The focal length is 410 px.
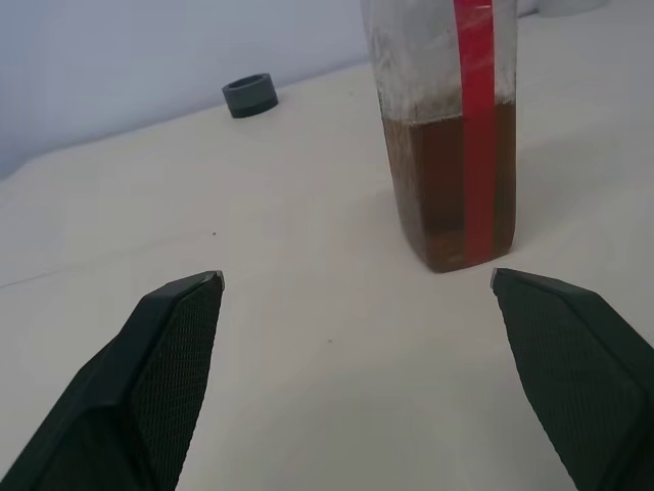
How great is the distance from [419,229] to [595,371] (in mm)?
121

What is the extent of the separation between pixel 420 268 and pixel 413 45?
95 mm

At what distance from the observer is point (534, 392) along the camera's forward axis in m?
0.084

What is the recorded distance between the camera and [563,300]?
0.074 metres

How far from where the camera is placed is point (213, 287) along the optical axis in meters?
0.096

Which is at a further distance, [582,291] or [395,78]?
[395,78]

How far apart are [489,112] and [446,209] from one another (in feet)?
0.138

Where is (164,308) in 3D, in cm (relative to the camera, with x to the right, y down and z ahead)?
(-3.0, 1.1, 7.3)

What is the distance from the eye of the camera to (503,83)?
0.478 feet

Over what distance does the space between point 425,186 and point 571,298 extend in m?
0.100

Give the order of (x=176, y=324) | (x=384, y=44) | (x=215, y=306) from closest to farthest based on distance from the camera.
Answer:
(x=176, y=324) → (x=215, y=306) → (x=384, y=44)

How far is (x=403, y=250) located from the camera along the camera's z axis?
20.3 centimetres

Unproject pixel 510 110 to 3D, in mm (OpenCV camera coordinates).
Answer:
(70, -52, 152)

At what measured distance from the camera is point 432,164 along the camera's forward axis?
0.532 feet

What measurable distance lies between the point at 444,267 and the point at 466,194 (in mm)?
35

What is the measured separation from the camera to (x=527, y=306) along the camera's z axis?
0.284ft

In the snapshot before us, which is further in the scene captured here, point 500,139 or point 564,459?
point 500,139

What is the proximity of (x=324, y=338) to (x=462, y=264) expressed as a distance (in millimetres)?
72

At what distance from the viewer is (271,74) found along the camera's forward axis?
594 mm

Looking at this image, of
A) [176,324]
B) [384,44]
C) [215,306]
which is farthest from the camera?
[384,44]

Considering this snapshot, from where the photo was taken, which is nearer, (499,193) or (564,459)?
(564,459)

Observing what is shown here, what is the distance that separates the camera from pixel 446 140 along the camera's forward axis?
157 mm

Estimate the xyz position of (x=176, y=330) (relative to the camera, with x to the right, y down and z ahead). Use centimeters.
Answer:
(-2.7, 1.5, 7.2)
